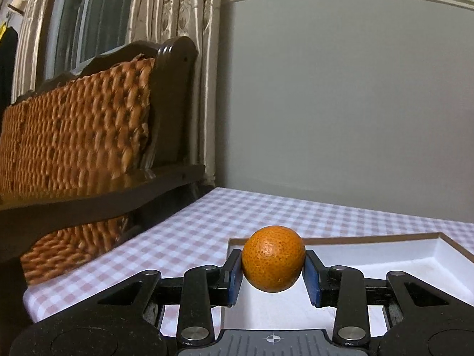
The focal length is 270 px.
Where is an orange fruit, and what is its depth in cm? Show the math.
Pixel: (274, 253)
Edges: (273, 226), (273, 292)
Size in pixels = 292 − 226 = 66 px
True size ≈ 3.5 cm
Distance = focal length × true size ÷ size in pixels = 270 × 3.5 ÷ 66 = 14.3 cm
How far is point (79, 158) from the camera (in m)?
0.601
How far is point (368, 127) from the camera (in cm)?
58.5
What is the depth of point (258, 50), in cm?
62.2
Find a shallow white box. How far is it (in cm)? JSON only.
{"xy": [433, 258], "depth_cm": 36.2}
